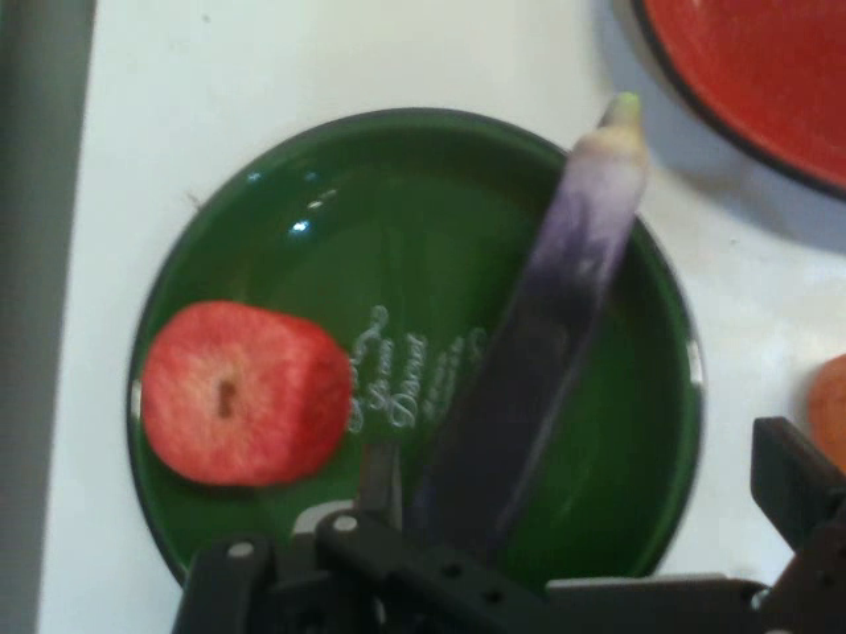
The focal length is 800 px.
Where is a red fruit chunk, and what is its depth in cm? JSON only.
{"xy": [243, 391], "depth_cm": 27.6}
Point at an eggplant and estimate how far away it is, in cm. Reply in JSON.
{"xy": [554, 329], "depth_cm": 26.8}
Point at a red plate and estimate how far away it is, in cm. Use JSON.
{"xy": [754, 65], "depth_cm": 32.2}
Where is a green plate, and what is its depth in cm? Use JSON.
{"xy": [397, 226], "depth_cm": 33.7}
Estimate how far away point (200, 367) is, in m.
0.281
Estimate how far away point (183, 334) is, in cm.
28.3
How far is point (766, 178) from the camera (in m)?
0.317
